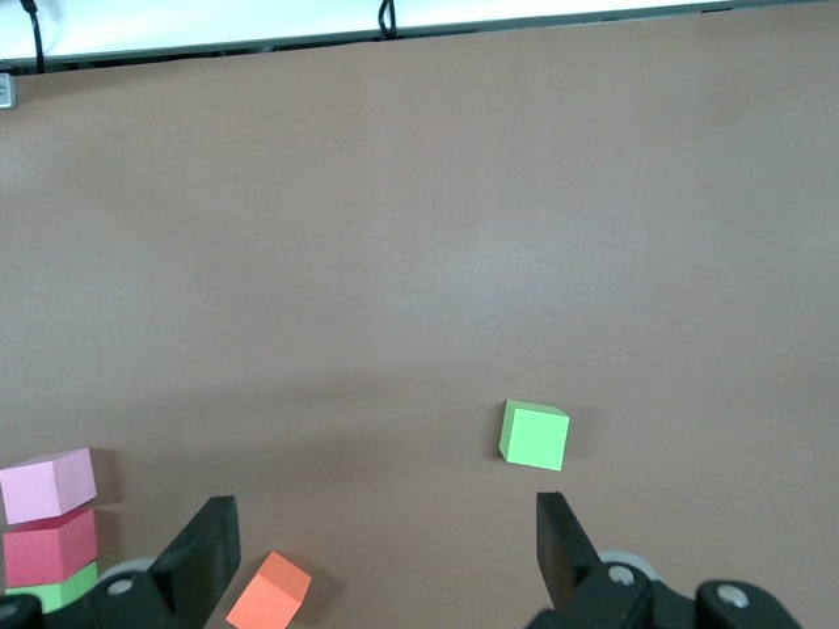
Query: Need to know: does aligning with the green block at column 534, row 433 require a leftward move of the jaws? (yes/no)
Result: no
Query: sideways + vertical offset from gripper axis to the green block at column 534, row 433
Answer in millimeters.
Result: 135 millimetres to the right, then 111 millimetres down
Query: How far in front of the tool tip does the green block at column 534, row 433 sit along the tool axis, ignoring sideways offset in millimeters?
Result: approx. 375 millimetres
